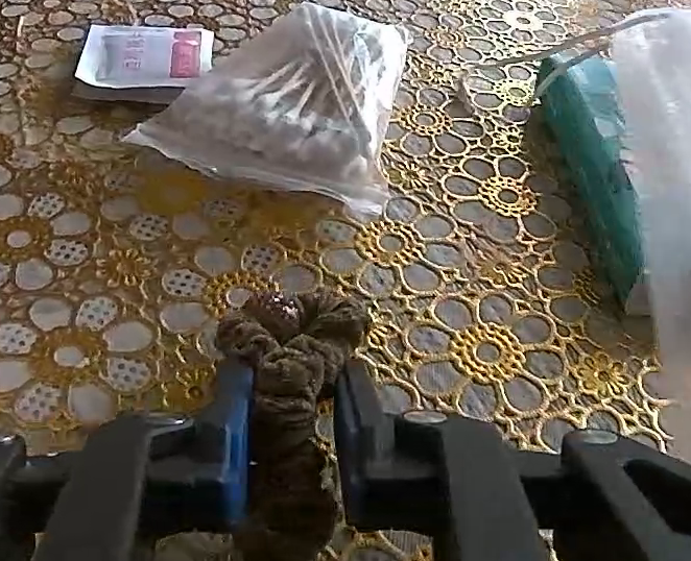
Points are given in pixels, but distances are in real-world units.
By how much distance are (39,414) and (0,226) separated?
68 millimetres

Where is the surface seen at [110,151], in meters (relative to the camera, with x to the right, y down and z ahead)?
(-0.077, -0.042, 0.247)

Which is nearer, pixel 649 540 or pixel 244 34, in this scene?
pixel 649 540

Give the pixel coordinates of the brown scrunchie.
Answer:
(288, 397)

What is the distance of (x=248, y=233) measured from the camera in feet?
0.756

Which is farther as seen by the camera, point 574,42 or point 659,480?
point 574,42

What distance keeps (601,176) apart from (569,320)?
0.054m

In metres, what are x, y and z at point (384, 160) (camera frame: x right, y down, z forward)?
(0.013, -0.041, 0.262)

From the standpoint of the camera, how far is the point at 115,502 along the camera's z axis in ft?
0.268

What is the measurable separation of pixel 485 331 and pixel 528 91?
5.31 inches

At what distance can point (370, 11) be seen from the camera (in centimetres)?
33.9

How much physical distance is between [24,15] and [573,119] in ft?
0.748

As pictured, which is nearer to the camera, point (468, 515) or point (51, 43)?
point (468, 515)

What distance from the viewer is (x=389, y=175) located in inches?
10.11

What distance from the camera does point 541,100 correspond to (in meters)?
0.292

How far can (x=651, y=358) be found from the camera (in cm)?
21.6

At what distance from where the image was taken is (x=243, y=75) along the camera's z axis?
25.6cm

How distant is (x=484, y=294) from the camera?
22.7cm
